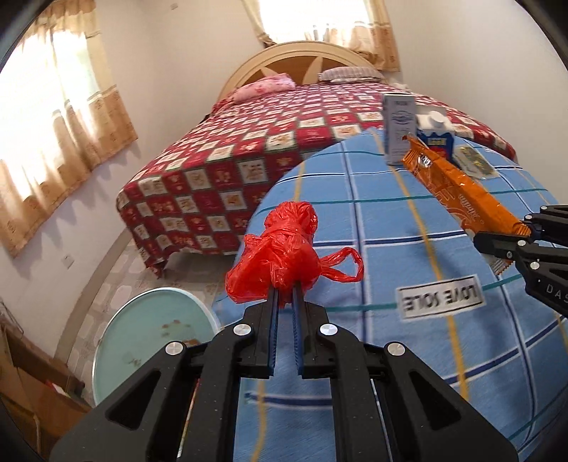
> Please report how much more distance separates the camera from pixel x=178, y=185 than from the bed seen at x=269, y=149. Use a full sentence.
Behind the bed seen at x=269, y=149, at a greater camera distance, sits pixel x=178, y=185, by 0.116 meters.
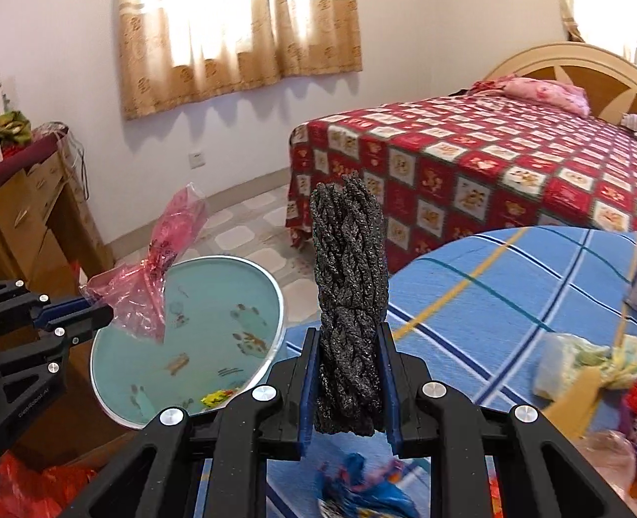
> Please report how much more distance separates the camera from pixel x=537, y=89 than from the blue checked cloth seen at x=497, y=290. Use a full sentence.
Behind the blue checked cloth seen at x=497, y=290, at a greater camera distance, sits pixel x=537, y=89, by 1.095 meters.
